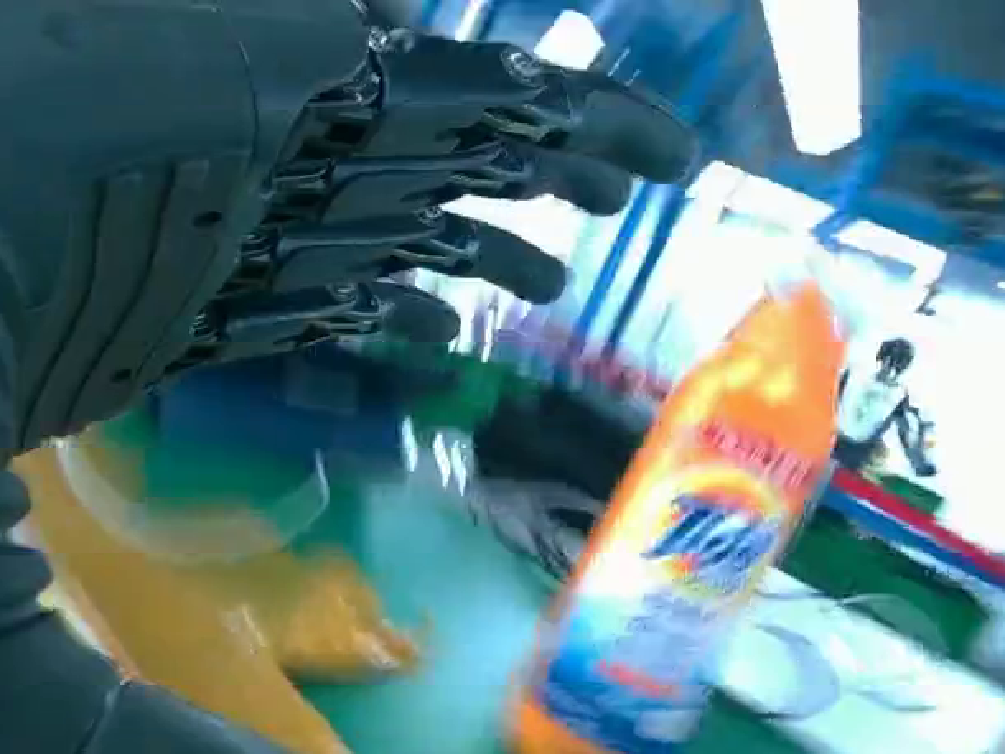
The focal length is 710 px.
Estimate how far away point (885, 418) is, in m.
4.189
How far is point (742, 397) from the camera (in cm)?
31.7
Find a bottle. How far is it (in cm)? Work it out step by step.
Location: (697, 525)
Endpoints: (614, 500), (763, 571)
Size in the image = √((763 − 614)² + (571 − 500)²) = 165 px
Real size ≈ 7.6 cm
Depth = focal length × real size / size in the image = 710 × 7.6 / 165 = 32.7 cm
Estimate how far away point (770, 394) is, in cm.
31.5
